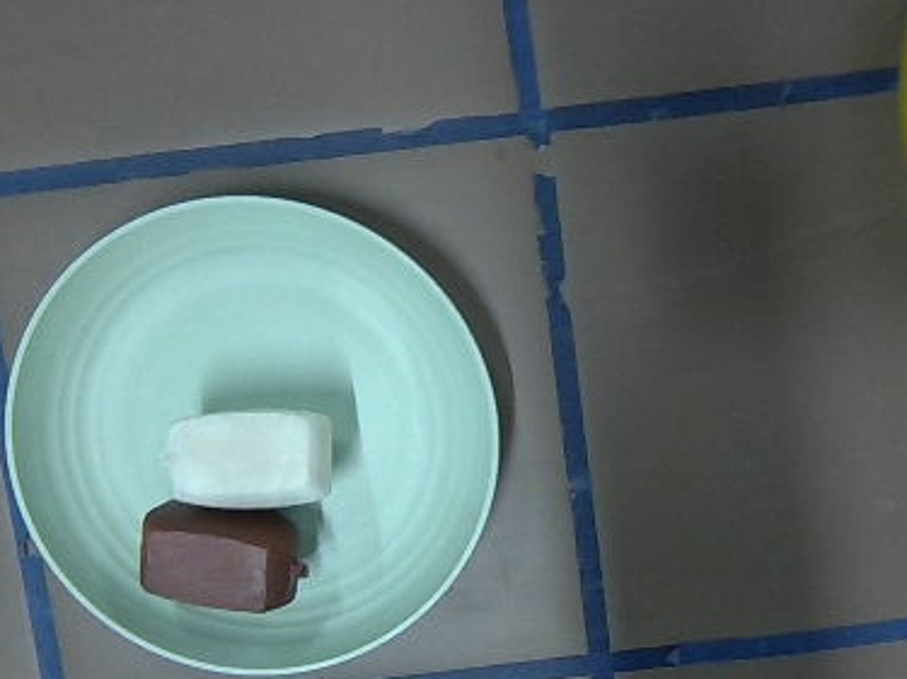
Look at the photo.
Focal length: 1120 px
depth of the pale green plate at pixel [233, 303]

0.471 m

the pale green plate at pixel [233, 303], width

0.198 m

